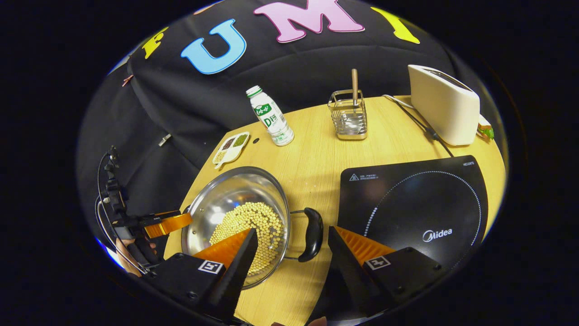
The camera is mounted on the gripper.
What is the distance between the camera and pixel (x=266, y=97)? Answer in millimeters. About 319 millimeters
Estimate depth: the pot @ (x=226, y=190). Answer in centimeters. About 30.9 centimeters
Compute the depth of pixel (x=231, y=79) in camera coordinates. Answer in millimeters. About 495 millimeters
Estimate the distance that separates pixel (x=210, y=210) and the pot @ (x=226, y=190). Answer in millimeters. About 75 millimeters
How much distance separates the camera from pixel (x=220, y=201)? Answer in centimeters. About 30.8 centimeters
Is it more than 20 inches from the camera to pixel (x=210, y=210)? No
